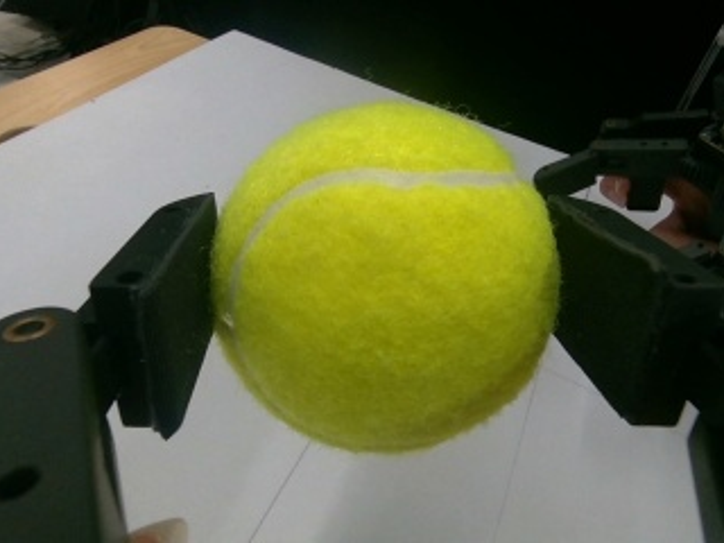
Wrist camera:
> How far back from the yellow tennis ball located at x=388, y=274 is the surface at x=240, y=64 along the optical axis, in millimetres?
approximately 425 millimetres
> At what distance from the camera does the surface at x=28, y=80 appear, in millimetres?
approximately 443 millimetres
> Would the surface at x=256, y=240 be more than 110 millimetres from the camera in this shot?
no
> Please tell me the depth of the surface at x=446, y=338 as seen from the camera. Use millimetres.
approximately 65 millimetres
> Say the depth of the surface at x=41, y=48. Use millimetres.
approximately 1758 millimetres
> How far does the camera sit from the surface at x=390, y=256, in millimetres?
approximately 62 millimetres
